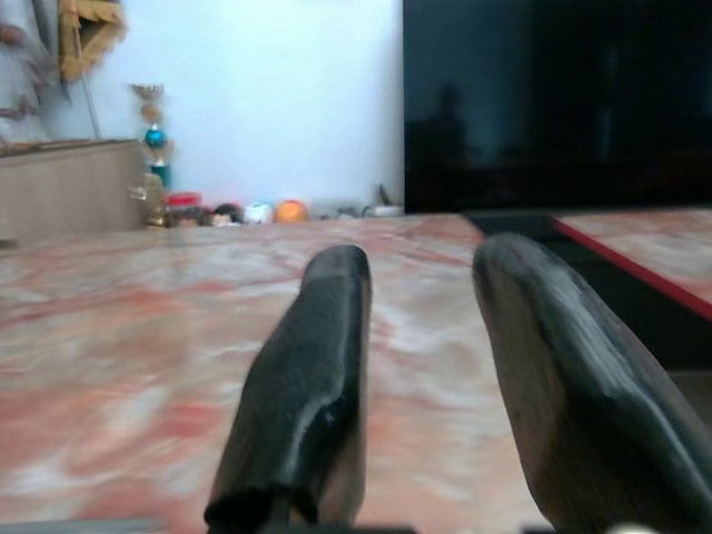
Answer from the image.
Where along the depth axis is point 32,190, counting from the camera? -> 95.0 cm from the camera.
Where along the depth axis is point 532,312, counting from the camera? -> 7.0 cm from the camera.
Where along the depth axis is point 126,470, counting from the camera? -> 27.2 cm from the camera.
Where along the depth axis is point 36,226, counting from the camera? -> 96.0 cm from the camera.
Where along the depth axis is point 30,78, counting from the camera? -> 117.6 cm from the camera.
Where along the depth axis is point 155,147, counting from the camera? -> 132.9 cm from the camera.
